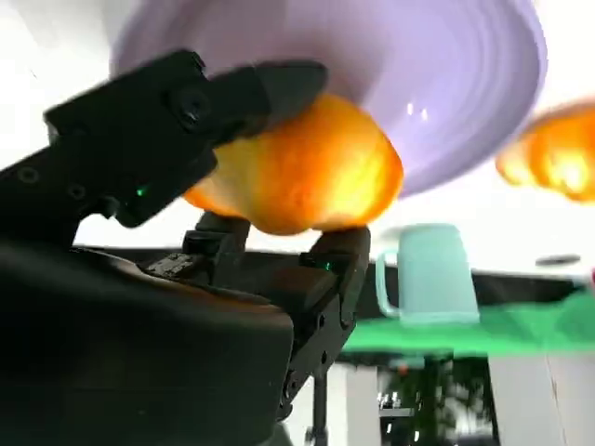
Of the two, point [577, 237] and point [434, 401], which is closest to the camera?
point [577, 237]
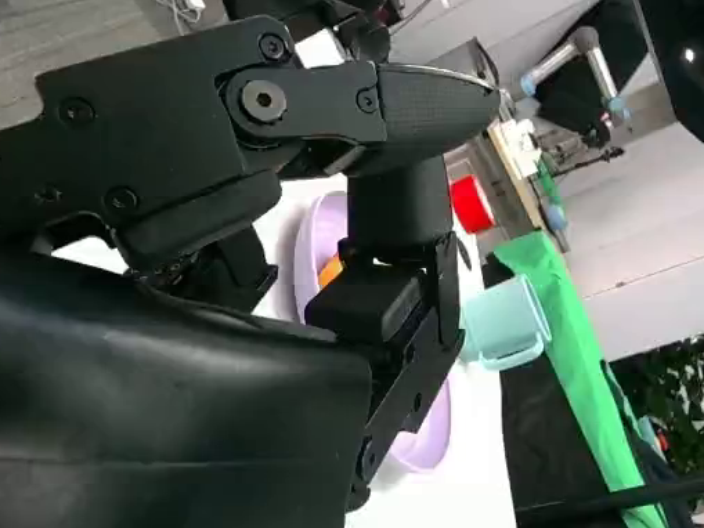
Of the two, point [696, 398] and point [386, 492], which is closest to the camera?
point [386, 492]
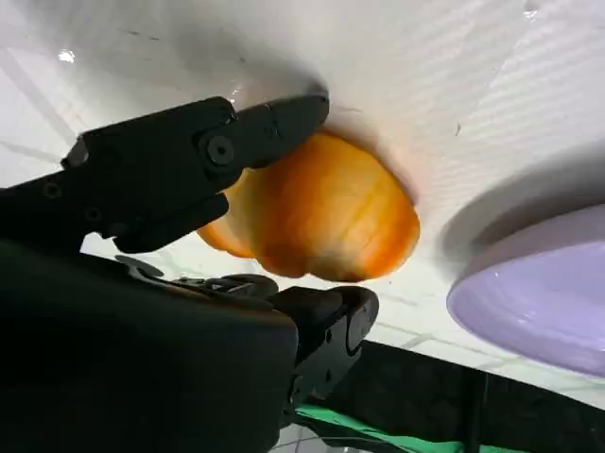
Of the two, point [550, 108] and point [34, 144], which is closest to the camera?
point [550, 108]
